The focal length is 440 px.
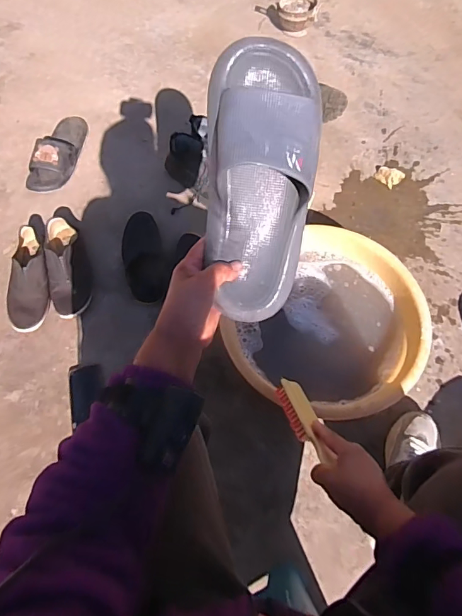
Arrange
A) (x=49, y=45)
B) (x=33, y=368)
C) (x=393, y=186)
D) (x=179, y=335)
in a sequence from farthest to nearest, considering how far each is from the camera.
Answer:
1. (x=49, y=45)
2. (x=393, y=186)
3. (x=33, y=368)
4. (x=179, y=335)

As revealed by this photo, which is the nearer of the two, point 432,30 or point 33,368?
point 33,368

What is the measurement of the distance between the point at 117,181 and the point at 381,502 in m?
1.041

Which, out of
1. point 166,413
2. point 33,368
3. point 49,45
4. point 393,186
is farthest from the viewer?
point 49,45

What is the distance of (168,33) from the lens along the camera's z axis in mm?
1536

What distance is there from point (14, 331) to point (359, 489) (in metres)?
0.881

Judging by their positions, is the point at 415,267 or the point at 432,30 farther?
the point at 432,30

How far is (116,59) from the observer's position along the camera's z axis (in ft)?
4.830

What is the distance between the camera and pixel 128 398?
413mm

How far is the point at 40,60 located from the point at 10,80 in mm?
142

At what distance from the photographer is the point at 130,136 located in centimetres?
130.5

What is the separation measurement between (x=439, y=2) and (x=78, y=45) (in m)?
1.393

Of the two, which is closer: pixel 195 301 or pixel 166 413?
pixel 166 413

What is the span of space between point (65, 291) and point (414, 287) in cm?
80.1

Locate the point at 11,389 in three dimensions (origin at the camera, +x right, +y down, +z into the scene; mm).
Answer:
(-505, 182, 1013)

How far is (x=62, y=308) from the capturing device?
1074 millimetres

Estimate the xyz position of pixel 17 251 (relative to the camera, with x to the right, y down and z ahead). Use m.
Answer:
(-0.565, -0.151, 1.114)

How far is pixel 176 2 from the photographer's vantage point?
1.634 metres

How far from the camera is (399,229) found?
3.867 ft

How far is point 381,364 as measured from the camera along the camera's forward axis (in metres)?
0.938

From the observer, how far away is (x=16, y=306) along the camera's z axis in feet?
3.442

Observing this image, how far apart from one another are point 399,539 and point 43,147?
1.228 m

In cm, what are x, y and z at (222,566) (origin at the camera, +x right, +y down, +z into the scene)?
(-1.2, 27.6, 52.6)
